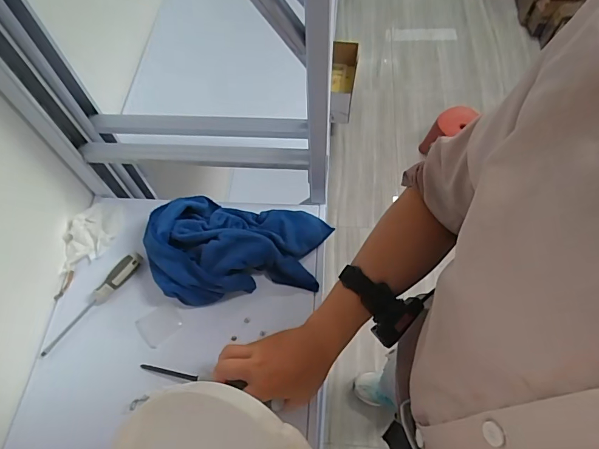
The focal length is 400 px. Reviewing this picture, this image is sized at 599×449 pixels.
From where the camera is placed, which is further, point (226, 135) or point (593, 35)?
point (226, 135)

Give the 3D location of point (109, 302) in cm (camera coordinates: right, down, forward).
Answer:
(-28.7, 11.8, 60.8)

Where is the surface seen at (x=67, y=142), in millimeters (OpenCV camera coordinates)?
(-349, -123, 605)

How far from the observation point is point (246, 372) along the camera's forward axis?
18.72 inches

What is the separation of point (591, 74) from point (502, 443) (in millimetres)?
234

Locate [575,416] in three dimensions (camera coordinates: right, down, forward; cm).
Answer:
(13.8, 9.6, 20.1)

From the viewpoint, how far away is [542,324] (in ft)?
0.743

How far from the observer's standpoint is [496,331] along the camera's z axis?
26.1cm

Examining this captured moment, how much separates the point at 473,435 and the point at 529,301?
11.4 centimetres

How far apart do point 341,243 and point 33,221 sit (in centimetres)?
119.5

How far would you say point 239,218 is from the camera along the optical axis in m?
0.626

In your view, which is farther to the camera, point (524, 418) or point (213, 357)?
point (213, 357)

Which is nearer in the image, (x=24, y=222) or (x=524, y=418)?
(x=524, y=418)

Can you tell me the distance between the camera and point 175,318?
596mm

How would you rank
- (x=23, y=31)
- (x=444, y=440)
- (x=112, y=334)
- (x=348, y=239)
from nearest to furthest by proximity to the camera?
(x=444, y=440) → (x=23, y=31) → (x=112, y=334) → (x=348, y=239)

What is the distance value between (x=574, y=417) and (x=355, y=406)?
51.86 inches

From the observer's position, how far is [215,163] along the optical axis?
620mm

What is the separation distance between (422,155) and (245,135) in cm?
147.3

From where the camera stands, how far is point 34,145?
572 millimetres

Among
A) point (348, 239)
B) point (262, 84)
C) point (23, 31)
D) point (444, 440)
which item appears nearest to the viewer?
point (444, 440)

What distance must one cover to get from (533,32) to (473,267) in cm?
252.8

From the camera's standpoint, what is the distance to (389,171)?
1924 mm

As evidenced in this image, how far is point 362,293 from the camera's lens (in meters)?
0.472
